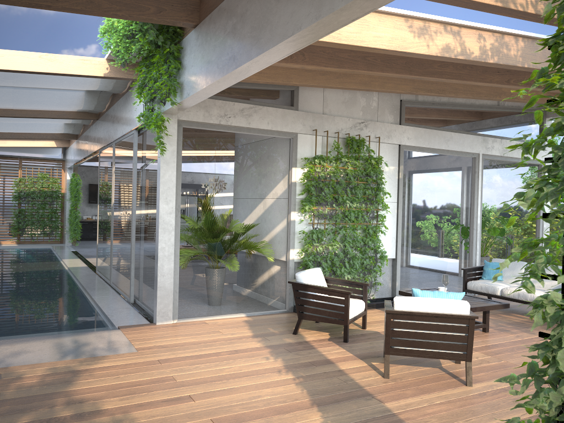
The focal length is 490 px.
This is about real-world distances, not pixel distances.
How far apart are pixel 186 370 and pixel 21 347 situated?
197cm

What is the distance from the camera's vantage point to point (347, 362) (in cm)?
495

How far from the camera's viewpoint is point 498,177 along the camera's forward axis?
372 inches

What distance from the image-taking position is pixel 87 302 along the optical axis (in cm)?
798

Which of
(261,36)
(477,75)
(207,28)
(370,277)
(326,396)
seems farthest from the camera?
(370,277)

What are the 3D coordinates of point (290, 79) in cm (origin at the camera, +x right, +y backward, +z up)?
(11, -655, 178)

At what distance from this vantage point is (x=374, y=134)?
7889 millimetres

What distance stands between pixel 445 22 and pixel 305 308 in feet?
12.0

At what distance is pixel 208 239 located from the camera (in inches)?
261

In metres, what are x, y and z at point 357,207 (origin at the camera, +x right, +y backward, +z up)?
(1.16, -7.53, 0.06)

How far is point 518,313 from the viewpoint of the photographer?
761 cm

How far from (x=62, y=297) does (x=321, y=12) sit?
7.15 m

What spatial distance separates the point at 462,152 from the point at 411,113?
1.37 meters

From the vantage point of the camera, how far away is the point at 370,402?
394 centimetres

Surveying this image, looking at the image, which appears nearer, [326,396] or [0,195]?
[326,396]

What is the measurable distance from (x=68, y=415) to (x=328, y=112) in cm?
545

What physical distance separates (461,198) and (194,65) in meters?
5.84

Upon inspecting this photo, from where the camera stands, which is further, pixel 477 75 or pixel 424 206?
pixel 424 206

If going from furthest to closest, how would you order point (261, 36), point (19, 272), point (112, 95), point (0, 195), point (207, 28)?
point (0, 195), point (19, 272), point (112, 95), point (207, 28), point (261, 36)

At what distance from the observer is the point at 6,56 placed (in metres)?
6.51

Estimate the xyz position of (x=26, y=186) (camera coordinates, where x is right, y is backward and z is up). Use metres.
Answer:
(-9.09, -17.35, 0.87)

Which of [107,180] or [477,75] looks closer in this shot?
[477,75]

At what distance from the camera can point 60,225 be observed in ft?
59.4
